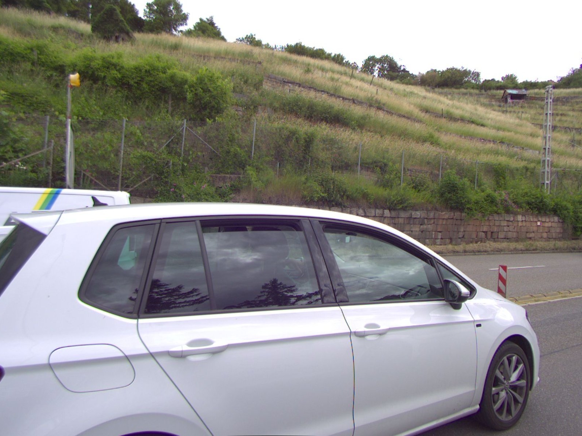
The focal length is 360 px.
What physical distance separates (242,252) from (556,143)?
4102 cm

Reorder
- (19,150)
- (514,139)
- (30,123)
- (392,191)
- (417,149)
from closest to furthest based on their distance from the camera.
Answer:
(19,150) → (30,123) → (392,191) → (417,149) → (514,139)

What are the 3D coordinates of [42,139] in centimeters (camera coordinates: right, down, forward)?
(-696, -211, 971)

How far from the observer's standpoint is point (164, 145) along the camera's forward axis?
464 inches

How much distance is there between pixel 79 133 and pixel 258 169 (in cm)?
633

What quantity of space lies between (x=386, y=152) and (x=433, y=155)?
4.19 m

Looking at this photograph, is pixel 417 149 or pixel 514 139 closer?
pixel 417 149

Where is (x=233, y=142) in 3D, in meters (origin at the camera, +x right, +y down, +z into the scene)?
(-2.11, -2.65, 13.08)

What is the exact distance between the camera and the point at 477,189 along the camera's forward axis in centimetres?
1872

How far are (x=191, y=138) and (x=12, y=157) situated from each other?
17.1 ft

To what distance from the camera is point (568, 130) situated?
48.5 meters

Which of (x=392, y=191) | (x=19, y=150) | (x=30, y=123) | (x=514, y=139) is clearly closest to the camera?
(x=19, y=150)

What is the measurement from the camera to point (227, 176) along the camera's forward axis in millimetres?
12423

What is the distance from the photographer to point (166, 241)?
157 centimetres

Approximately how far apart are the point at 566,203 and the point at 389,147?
10564 millimetres

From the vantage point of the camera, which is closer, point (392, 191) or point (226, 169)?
point (226, 169)

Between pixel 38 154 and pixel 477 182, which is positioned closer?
pixel 38 154

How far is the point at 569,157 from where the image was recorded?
101ft

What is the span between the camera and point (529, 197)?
19.9 m

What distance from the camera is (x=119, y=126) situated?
1090 centimetres

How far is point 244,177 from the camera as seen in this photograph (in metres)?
12.4

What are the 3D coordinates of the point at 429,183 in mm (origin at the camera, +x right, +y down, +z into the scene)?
(6583, -1570, 17438)

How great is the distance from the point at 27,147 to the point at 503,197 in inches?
795
